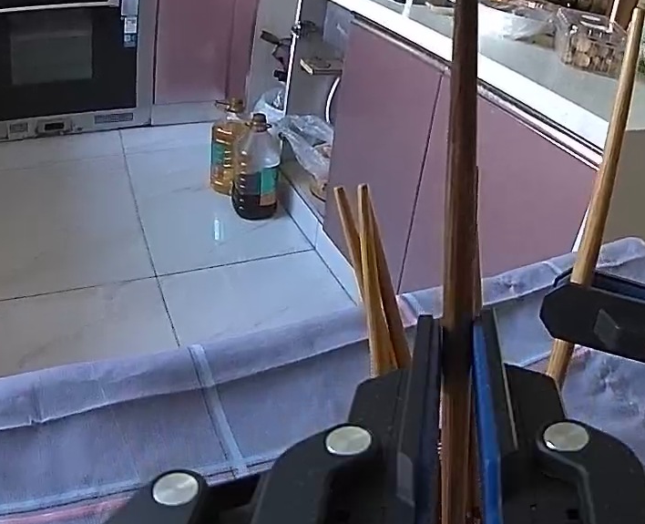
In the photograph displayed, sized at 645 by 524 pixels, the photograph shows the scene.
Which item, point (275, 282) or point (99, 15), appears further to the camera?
point (99, 15)

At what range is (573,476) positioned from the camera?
0.069 meters

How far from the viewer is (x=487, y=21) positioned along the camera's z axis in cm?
103.1

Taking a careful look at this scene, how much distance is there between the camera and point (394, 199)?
1.256m

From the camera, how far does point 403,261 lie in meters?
1.266

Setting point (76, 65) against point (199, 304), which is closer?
point (199, 304)

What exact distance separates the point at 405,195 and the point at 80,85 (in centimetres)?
161.4

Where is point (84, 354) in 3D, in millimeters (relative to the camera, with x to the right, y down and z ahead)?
(-608, 241, 1316)

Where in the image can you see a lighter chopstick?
(605, 179)

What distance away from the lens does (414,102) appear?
1.101 meters

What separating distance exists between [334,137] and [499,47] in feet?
2.018

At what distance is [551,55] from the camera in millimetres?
994

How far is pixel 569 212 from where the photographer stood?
76.2 centimetres

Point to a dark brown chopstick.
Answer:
(465,145)

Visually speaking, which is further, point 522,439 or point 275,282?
point 275,282

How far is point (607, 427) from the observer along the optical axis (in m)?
0.358

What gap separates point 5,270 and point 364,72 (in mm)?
1194

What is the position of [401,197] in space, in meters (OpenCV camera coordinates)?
(0.174, -0.143, 1.226)

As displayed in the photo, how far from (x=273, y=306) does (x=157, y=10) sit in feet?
4.392
